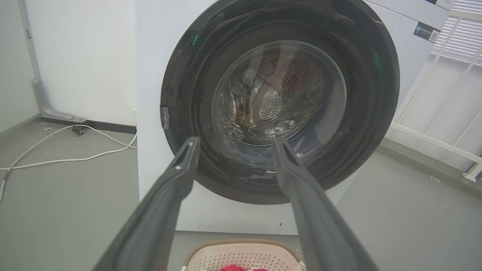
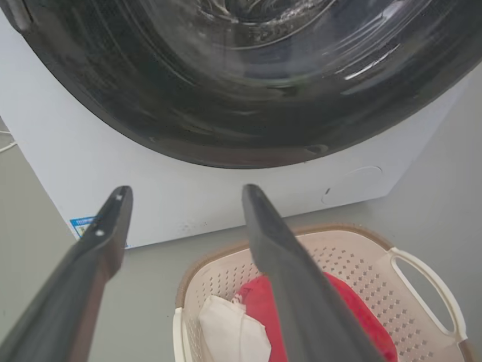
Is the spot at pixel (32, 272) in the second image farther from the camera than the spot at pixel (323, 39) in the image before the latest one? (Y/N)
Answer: Y
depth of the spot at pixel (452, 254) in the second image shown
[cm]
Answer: 58.2 centimetres
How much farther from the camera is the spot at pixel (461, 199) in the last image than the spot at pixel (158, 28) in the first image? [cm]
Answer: 34.5 centimetres
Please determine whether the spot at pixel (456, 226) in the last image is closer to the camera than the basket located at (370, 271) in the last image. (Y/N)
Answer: N
